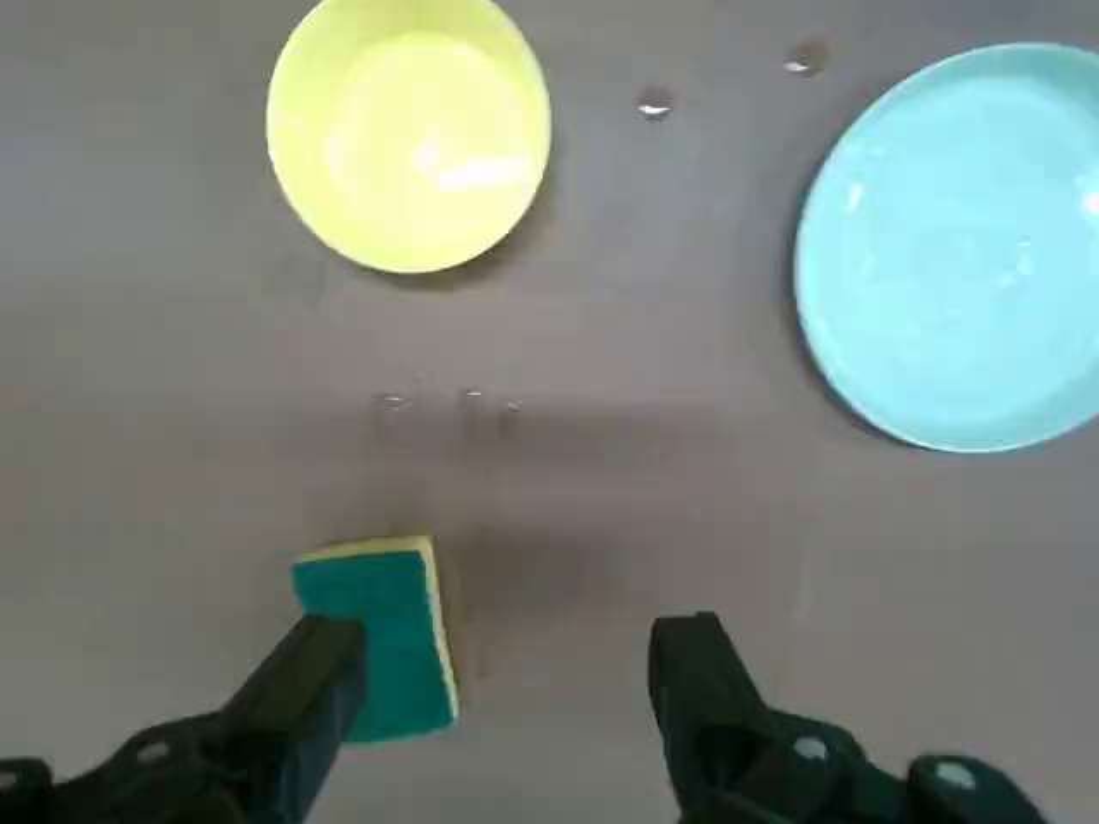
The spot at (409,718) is 3 cm above the tabletop.
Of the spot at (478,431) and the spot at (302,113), the spot at (302,113) is higher.
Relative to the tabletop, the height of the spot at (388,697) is 3 cm.
